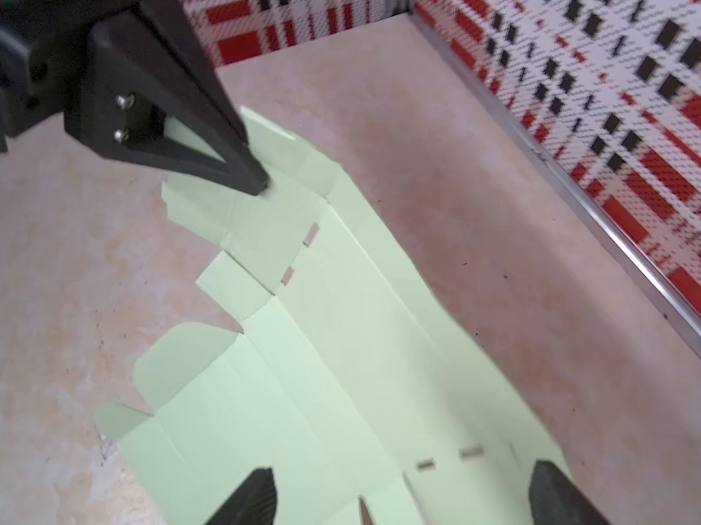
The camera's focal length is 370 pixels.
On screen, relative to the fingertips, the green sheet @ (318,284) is higher.
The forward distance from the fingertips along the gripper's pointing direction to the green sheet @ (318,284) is 137 millimeters.
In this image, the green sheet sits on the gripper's left.
